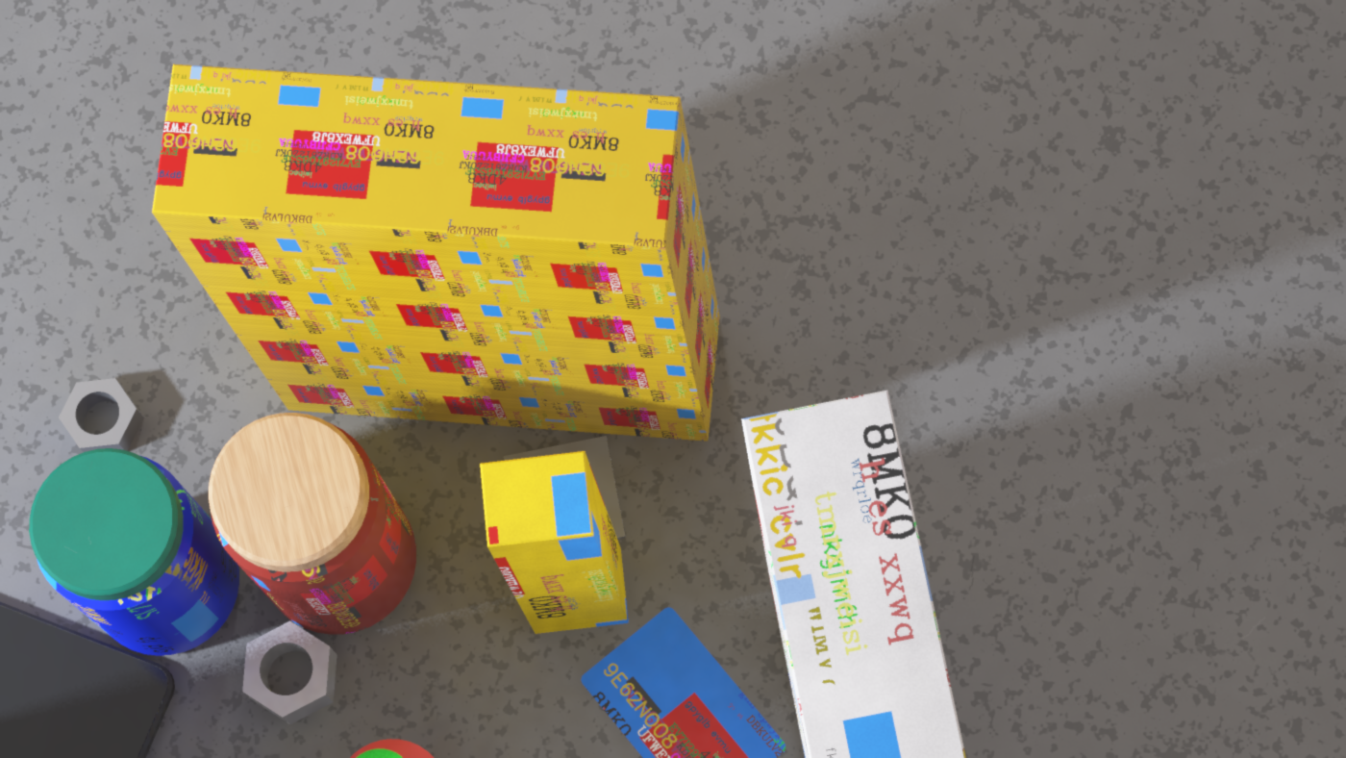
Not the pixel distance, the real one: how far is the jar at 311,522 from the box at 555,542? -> about 0.11 meters
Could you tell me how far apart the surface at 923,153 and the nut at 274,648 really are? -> about 0.38 meters
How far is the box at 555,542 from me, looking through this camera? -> about 1.33 meters
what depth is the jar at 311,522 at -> about 1.37 meters
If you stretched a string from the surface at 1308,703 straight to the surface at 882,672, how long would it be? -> about 0.36 meters
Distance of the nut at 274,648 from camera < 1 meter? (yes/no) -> no
